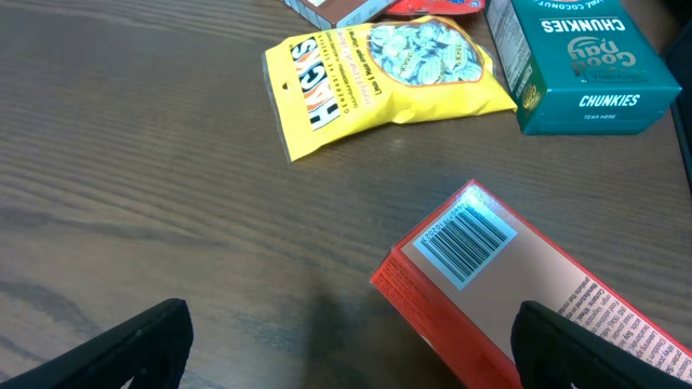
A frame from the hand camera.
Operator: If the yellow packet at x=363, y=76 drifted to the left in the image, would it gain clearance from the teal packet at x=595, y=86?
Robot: yes
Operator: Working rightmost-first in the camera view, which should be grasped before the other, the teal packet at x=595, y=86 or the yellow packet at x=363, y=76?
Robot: the teal packet
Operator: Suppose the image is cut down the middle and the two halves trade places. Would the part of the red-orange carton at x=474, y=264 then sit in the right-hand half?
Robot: no
